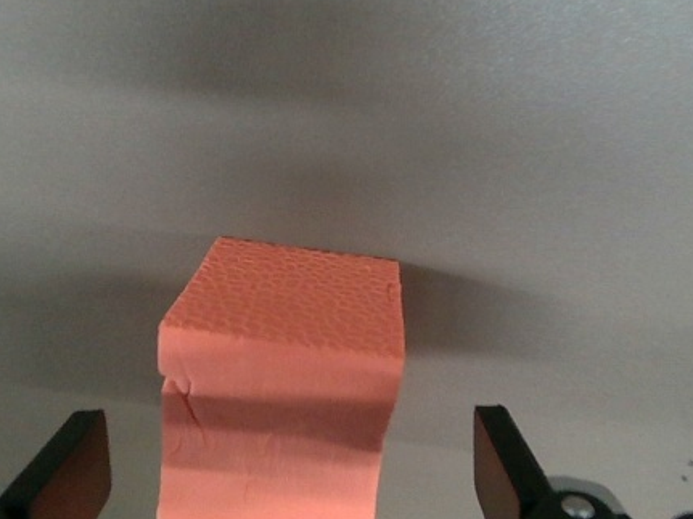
Input: Estimate the straight-line distance from the gripper tips to the orange block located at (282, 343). Answer in cm. Round it.
Output: 3 centimeters
